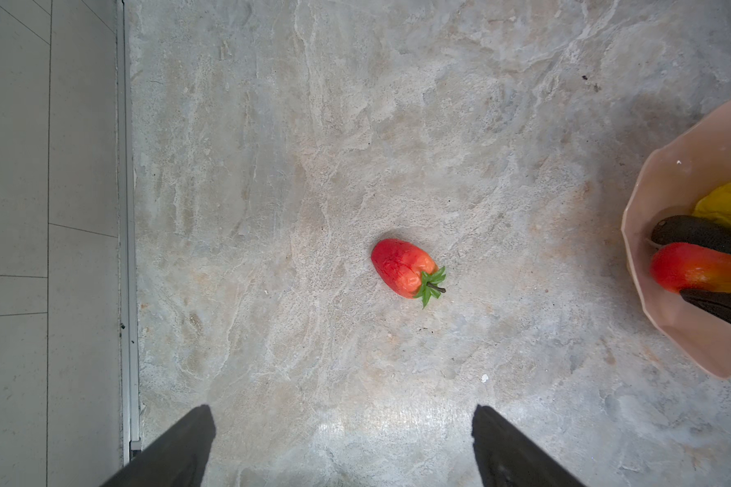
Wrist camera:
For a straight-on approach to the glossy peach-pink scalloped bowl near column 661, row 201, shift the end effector 346 mm to the right and 2 mm up.
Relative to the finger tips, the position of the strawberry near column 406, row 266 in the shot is higher.
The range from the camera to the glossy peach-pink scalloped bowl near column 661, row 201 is 300 mm.
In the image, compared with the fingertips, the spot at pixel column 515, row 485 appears lower.
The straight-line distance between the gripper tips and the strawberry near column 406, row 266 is 230 mm.
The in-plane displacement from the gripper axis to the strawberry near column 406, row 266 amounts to 70 mm to the right and 63 mm down.
